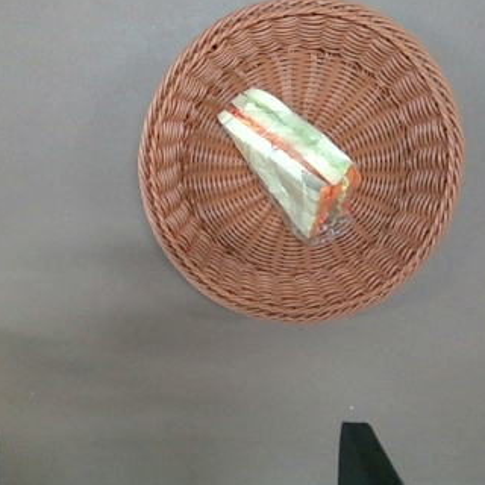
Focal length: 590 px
Input: Camera-to-round reddish-brown basket range?
1) 235 mm
2) 565 mm
3) 364 mm
Output: 2
Input: How much is the width of the round reddish-brown basket?
1) 293 mm
2) 139 mm
Output: 1
Input: At what distance from the camera does the sandwich appear?
1) 1759 mm
2) 917 mm
3) 478 mm
4) 249 mm
Output: 3
